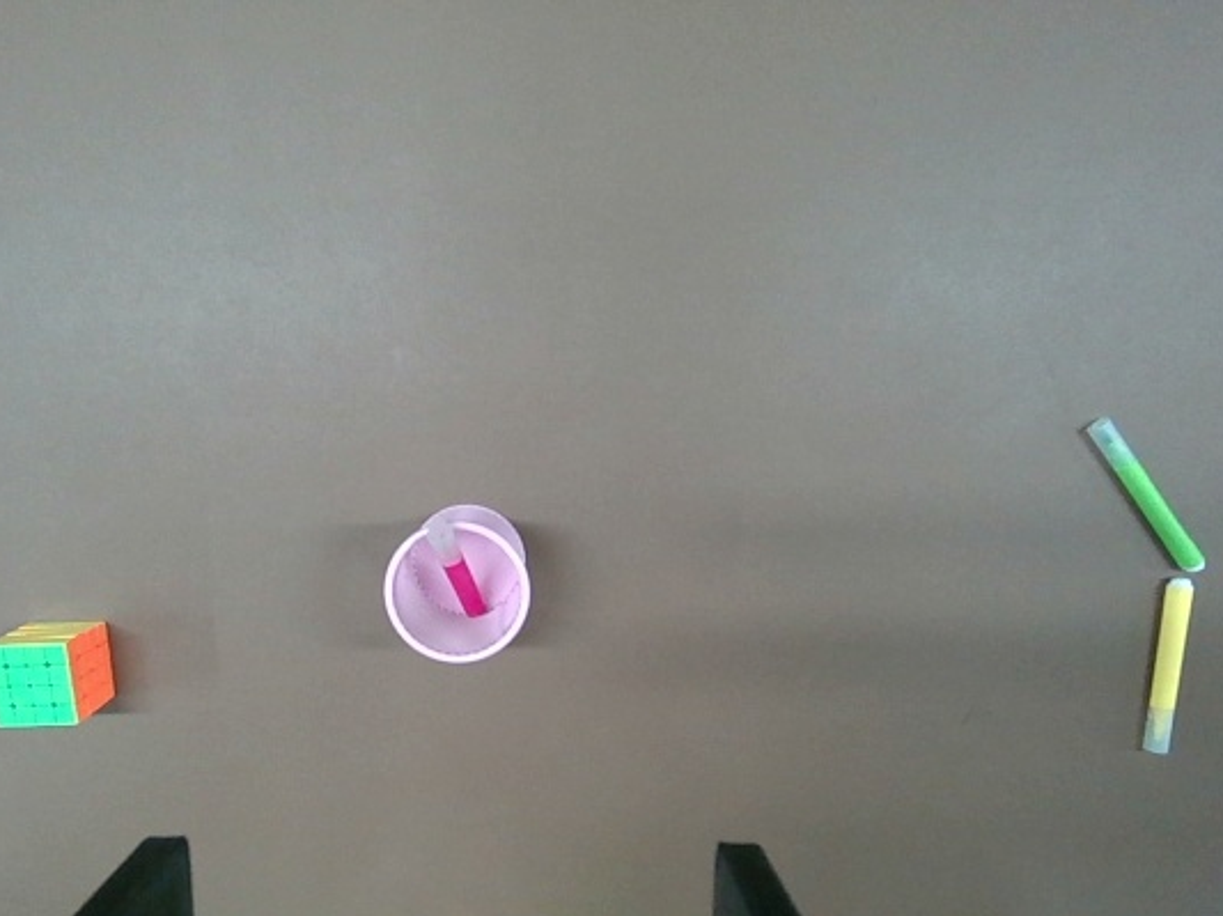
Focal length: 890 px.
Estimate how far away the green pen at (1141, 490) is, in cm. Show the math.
Physical span ≈ 13.2 cm
Endpoints: (1094, 421), (1197, 571)
Apparent span = √((1197 - 1094)² + (571 - 421)²) = 182 px
Distance = focal length · physical span / apparent span = 890 · 13.2 / 182 = 64.5 cm
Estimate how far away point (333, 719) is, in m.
0.67
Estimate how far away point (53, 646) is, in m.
0.61
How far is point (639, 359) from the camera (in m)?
0.62
